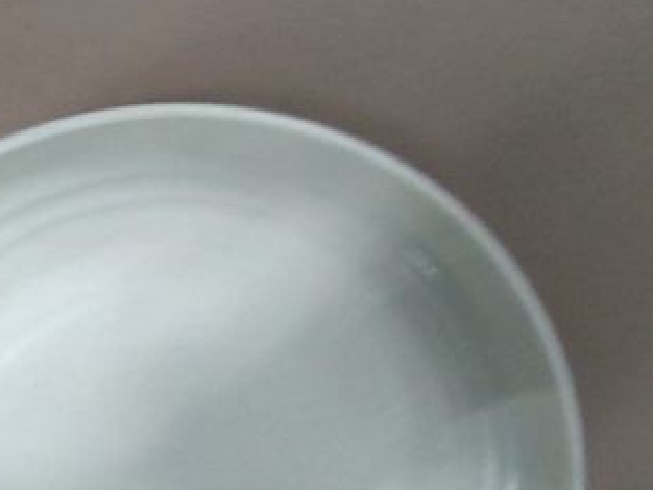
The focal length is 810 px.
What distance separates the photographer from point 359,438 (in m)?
0.208

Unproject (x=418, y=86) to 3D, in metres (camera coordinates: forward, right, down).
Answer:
(0.213, 0.022, -0.039)

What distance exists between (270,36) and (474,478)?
12.4 centimetres

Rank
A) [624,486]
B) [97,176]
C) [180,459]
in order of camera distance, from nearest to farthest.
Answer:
1. [97,176]
2. [180,459]
3. [624,486]

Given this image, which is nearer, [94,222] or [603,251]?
[94,222]

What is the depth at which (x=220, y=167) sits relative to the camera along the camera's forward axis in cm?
18.1

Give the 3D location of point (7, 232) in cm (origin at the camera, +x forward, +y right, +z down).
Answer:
(17.1, -7.0, -0.3)

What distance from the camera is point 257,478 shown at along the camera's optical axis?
0.659ft

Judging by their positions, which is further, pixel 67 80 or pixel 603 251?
pixel 603 251

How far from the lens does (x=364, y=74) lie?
20.9cm

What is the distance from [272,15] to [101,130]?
0.188 ft

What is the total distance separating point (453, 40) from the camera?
21.5 centimetres

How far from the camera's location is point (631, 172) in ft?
0.765

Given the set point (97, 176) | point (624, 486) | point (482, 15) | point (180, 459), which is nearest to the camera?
point (97, 176)

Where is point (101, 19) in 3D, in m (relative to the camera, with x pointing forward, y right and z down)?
(0.189, -0.053, -0.052)

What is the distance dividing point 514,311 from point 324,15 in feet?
0.278

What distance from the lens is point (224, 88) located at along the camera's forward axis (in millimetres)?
199

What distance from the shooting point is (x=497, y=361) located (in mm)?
206

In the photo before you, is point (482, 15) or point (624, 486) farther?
point (624, 486)

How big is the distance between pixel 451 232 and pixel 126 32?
0.292 feet

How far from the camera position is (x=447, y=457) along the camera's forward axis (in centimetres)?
21.3

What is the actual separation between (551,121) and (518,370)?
2.61 inches

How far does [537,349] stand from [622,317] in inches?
1.83
